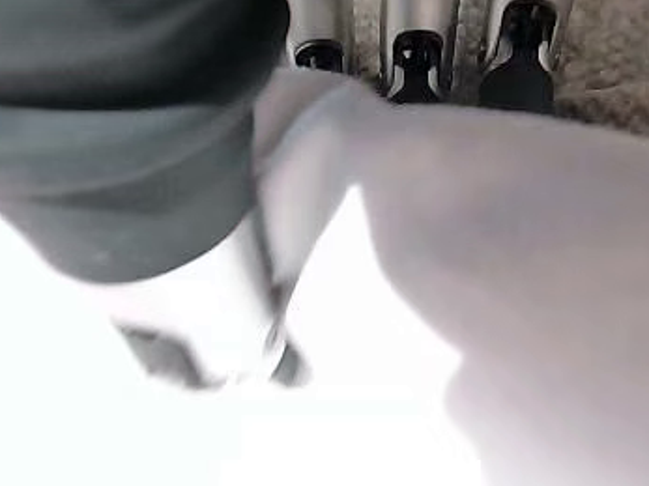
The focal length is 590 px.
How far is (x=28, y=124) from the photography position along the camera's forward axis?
0.068 meters

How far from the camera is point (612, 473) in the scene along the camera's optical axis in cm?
11.5

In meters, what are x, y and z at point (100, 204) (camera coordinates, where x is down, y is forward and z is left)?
(-0.005, 0.082, 0.031)

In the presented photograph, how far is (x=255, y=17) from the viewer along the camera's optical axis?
0.069 meters

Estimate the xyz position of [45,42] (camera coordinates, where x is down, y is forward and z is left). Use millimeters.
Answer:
(-20, 58, 28)

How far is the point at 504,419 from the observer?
12.3cm

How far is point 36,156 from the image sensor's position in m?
0.070

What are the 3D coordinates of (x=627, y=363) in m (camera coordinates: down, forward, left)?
(0.023, 0.113, -0.058)

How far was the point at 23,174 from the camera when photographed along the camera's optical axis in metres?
0.072

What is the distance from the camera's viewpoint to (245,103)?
0.074m

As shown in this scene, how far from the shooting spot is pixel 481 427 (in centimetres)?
12.5

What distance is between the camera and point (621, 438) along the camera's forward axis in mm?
113
